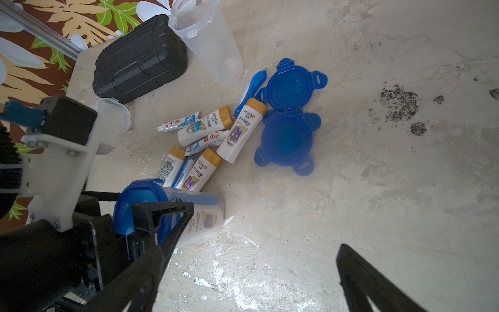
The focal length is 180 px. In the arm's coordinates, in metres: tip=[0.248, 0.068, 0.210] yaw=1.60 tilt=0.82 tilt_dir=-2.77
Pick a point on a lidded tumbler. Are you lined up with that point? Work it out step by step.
Lidded tumbler: at (202, 216)
Where the gripper would land if lowered straight down: (293, 228)
Error right in the picture ≈ -0.118 m
Error up in the picture ≈ 0.016 m
Picture right, in the arm's axes = (cos(yaw), sin(yaw)) = (cos(1.60), sin(1.60)) = (-0.029, 1.000)
Picture up, in the arm's axes = (-sin(yaw), cos(yaw)) = (-1.000, -0.029)
Move = error right · picture right + error up · picture up = -0.118 · (-0.029, 1.000) + 0.016 · (-1.000, -0.029) = (-0.013, -0.118) m
New position = tip + move = (0.248, 0.068) + (-0.013, -0.118) = (0.235, -0.050) m
Distance to move = √((-0.013)² + (-0.118)²) = 0.119 m
Lined up (within 0.02 m)? 0.119 ≥ 0.02, so no
